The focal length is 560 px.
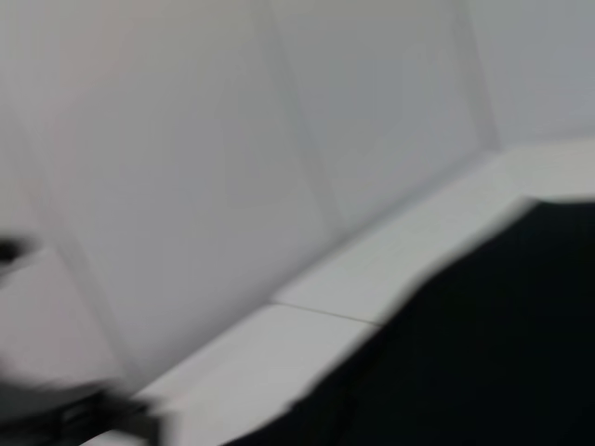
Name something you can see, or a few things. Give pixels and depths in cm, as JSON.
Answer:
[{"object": "shirt", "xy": [474, 353], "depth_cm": 49.9}]

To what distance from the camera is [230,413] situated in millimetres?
591

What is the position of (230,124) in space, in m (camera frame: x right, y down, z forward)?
(-0.110, -0.151, 0.847)

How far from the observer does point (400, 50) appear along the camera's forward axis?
998 mm

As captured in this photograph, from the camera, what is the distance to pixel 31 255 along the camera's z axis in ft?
2.375

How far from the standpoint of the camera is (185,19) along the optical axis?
2.614 feet

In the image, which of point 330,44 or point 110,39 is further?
point 330,44

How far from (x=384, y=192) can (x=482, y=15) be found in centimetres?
35.8

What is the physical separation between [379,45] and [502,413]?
717 mm

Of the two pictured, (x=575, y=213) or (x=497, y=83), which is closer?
(x=575, y=213)

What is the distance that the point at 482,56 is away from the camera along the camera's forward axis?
1046 millimetres

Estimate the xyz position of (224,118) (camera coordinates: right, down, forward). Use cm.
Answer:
(-11.8, -15.9, 84.1)

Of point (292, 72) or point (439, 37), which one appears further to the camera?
point (439, 37)

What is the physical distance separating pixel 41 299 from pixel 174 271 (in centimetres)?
17.6

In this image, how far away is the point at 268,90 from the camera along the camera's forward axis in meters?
0.875

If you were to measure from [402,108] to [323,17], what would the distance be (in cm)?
21.8

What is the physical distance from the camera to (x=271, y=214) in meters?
0.897

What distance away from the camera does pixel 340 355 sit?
60.5cm
